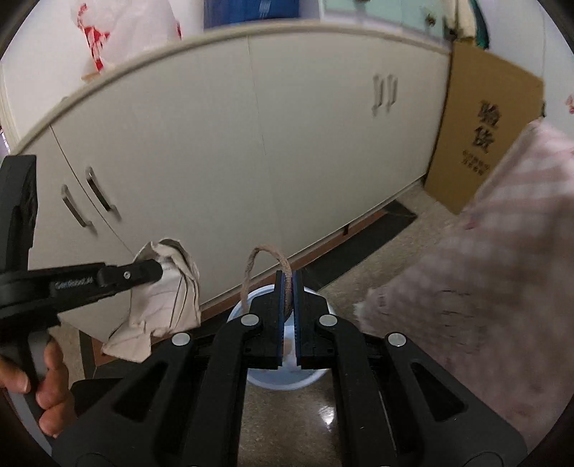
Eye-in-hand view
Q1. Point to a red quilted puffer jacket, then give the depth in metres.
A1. Not in view

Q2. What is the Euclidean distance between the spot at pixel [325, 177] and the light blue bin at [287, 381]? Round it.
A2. Roughly 0.52 metres

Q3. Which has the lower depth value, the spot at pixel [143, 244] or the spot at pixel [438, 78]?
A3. The spot at pixel [143, 244]

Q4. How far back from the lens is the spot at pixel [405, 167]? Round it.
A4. Roughly 0.85 metres

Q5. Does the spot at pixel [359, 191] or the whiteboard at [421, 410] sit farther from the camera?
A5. No whiteboard in view

